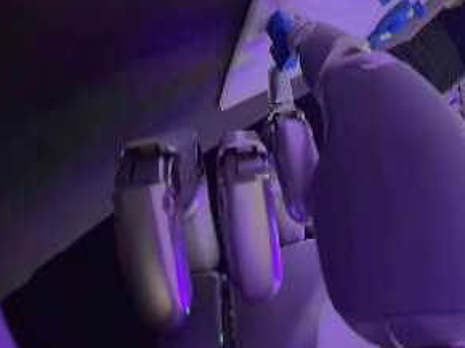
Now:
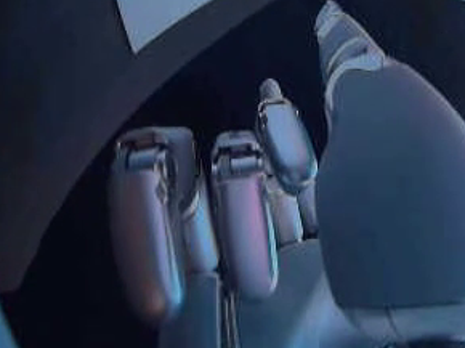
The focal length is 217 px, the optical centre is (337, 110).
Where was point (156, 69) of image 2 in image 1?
[225, 130]
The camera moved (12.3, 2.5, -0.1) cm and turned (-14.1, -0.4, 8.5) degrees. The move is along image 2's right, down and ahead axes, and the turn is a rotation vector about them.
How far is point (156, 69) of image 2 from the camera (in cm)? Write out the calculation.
Same point in image 1: (225, 130)
Lens distortion: too large to triangulate
Estimated depth ≈ 24.1 cm
